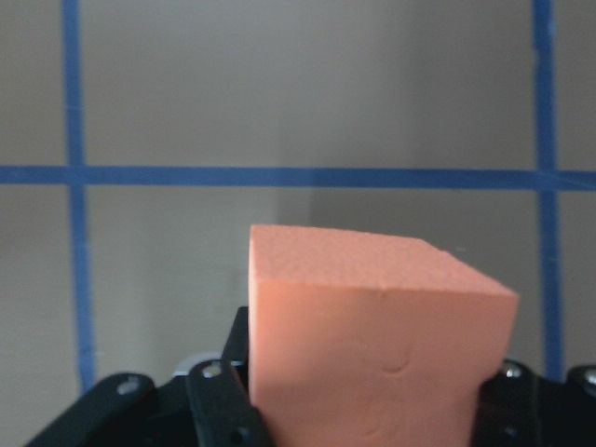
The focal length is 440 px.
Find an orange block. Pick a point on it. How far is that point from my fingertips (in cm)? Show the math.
Where the fingertips would meet: pixel (336, 327), depth ≈ 15.9 cm
Orange block: pixel (379, 334), depth ≈ 9.1 cm
Ahead = object depth - fingertip depth = 9.1 - 15.9 = -6.8 cm
Right of the fingertips ≈ 0.4 cm
Down from the fingertips ≈ -1.5 cm
Total distance = √(ahead² + right² + down²) = √((-6.8)² + 0.4² + (-1.5)²) = 7.0 cm
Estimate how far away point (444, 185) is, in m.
0.219
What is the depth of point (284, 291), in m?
0.091
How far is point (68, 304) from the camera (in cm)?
23.2
